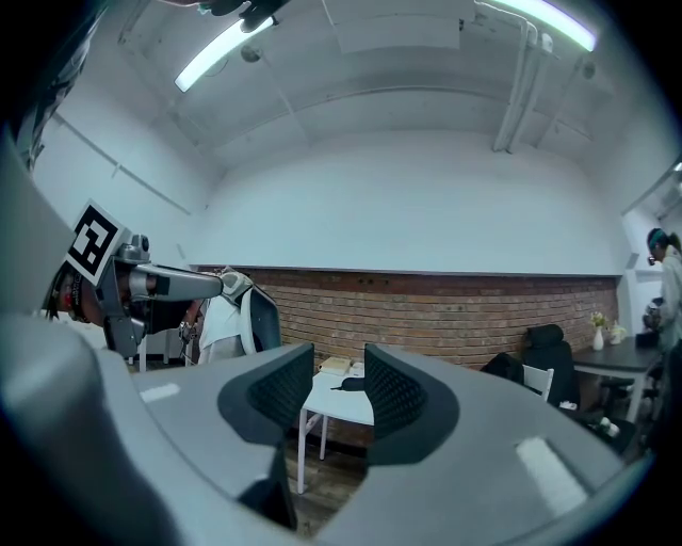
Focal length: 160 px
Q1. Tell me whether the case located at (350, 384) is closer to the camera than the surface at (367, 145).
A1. yes

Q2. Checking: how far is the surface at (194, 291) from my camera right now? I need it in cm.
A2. 14.5 centimeters

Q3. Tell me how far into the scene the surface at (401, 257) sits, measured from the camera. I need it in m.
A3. 1.042 meters

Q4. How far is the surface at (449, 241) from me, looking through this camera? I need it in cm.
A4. 98.1 centimeters

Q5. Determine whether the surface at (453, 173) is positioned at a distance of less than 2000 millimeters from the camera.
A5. yes

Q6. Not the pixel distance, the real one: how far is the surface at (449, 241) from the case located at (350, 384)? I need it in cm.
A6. 106.0 centimeters

